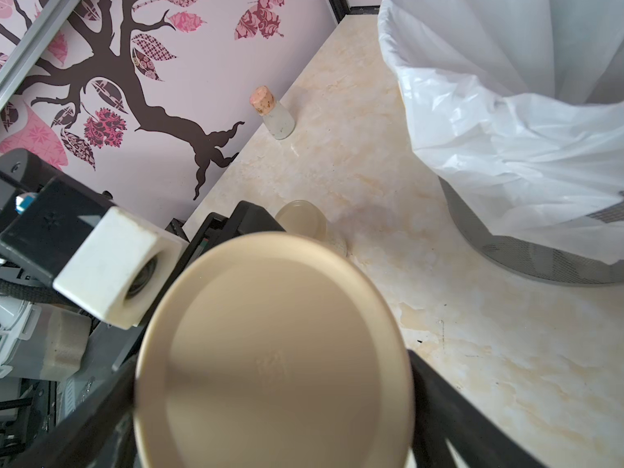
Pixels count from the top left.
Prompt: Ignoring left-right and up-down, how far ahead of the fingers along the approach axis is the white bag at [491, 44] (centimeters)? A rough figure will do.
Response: 23 cm

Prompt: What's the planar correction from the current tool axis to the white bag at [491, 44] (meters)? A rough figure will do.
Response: right by 0.20 m, up by 0.10 m

